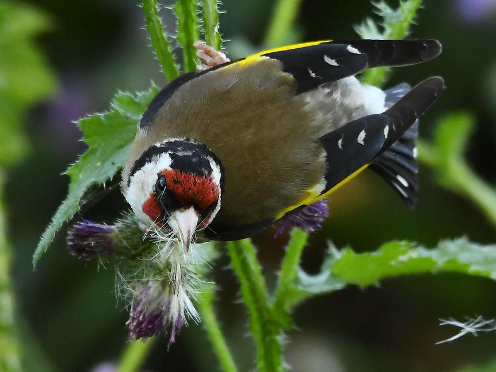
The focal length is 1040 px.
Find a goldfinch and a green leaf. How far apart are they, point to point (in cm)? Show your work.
Goldfinch: at (275, 135), depth ≈ 31.5 cm
Green leaf: at (417, 263), depth ≈ 29.4 cm
Offset across the image ≈ 5.5 cm
Depth offset = 31.5 - 29.4 = 2.1 cm
Total distance = sqrt(offset across the image^2 + depth offset^2) = sqrt(5.5^2 + 2.1^2) = 5.9 cm
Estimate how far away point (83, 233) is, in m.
0.287
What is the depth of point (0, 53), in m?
0.434
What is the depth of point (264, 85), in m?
0.323
